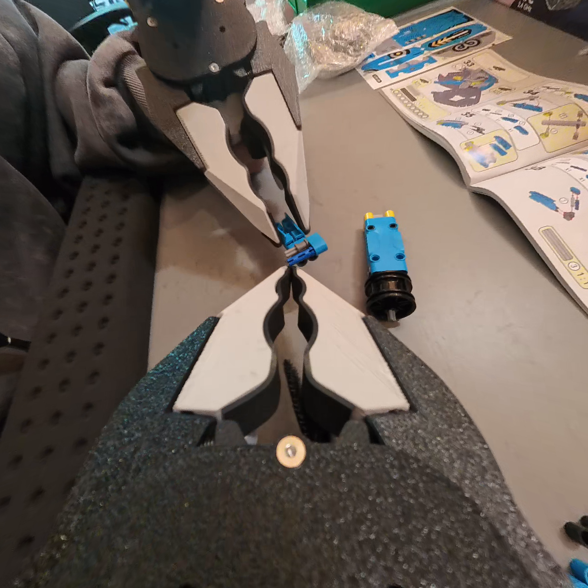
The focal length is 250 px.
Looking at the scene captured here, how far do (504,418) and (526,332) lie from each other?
56 mm

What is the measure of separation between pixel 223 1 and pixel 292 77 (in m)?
0.059

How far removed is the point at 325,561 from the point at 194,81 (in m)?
0.219

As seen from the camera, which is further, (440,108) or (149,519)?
(440,108)

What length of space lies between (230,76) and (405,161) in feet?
0.558

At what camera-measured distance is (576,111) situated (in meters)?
0.203

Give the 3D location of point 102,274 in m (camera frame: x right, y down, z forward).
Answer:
(-0.172, -0.018, 0.222)

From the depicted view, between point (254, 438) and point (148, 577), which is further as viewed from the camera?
point (254, 438)

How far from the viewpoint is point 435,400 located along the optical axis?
0.215 feet

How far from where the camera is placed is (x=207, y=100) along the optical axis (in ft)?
0.557

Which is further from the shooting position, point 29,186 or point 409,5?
point 409,5

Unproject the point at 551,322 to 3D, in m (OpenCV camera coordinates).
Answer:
(0.160, 0.017, 0.154)

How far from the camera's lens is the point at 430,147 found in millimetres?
241

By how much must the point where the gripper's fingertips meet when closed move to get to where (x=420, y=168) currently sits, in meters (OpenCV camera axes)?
(0.119, -0.103, 0.079)

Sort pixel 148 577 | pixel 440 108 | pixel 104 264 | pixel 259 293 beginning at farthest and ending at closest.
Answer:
pixel 440 108 → pixel 104 264 → pixel 259 293 → pixel 148 577

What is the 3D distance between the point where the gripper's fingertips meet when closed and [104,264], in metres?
0.190

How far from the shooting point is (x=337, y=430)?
0.072 m

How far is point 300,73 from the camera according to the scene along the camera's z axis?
0.318m

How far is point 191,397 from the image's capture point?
0.066 meters

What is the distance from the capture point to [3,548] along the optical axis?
0.453 ft

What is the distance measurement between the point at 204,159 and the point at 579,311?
0.828 feet

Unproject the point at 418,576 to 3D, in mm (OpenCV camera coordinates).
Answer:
(19, 42, 37)

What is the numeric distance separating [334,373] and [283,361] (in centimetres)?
10.8

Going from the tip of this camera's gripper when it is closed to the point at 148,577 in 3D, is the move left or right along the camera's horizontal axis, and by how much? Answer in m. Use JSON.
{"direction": "left", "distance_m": 0.021}

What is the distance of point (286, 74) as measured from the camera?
0.160 metres

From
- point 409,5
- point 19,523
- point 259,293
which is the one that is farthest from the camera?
point 409,5

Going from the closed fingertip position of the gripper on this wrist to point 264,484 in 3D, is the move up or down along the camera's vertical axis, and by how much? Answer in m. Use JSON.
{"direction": "down", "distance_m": 0.051}
